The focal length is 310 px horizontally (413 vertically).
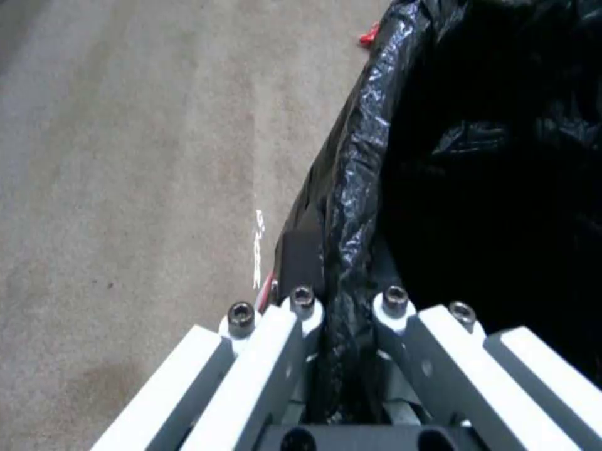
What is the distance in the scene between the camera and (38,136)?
50.1cm

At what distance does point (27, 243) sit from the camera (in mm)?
423

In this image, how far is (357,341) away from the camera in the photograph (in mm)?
91

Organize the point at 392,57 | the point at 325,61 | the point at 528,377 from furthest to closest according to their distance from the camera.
the point at 325,61, the point at 392,57, the point at 528,377

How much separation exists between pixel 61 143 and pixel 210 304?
1.088 ft

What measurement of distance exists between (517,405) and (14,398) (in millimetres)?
487

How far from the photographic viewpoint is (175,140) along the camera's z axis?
578 mm

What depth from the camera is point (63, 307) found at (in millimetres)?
402

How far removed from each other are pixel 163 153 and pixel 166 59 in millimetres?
215

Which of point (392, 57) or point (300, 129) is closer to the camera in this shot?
point (392, 57)

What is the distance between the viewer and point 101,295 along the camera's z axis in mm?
421

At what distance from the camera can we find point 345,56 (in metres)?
0.895

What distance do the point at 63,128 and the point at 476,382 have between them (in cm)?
65.7

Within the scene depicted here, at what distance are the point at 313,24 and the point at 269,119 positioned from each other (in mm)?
392

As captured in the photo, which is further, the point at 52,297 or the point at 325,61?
the point at 325,61

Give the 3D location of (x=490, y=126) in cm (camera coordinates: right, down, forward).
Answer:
(11.4, -4.5, 18.4)

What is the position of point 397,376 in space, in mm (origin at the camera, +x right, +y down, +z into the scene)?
(28, 33, 90)

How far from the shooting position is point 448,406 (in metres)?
0.071

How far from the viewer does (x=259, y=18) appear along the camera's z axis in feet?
2.813

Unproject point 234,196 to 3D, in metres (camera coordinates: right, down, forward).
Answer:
(-0.123, -0.040, 0.559)

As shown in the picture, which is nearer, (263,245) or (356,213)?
(356,213)

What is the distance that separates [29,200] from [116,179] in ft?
0.379

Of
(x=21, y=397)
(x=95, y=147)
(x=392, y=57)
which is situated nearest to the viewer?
(x=392, y=57)
